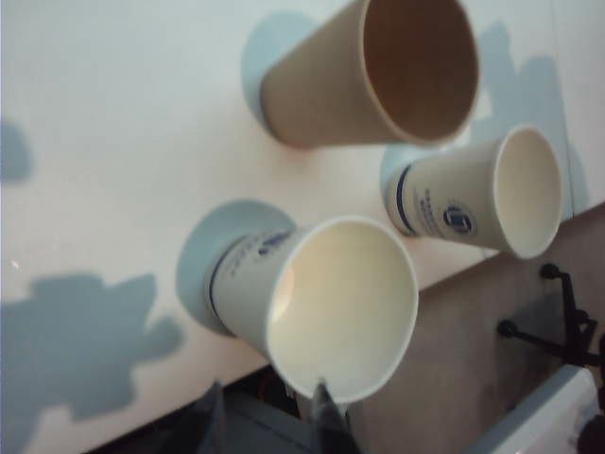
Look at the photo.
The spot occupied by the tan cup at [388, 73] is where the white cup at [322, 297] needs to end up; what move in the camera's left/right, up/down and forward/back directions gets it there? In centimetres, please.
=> 3.3 centimetres to the right, 11.5 centimetres up and 0.5 centimetres back
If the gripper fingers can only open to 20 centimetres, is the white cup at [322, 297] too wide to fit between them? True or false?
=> False
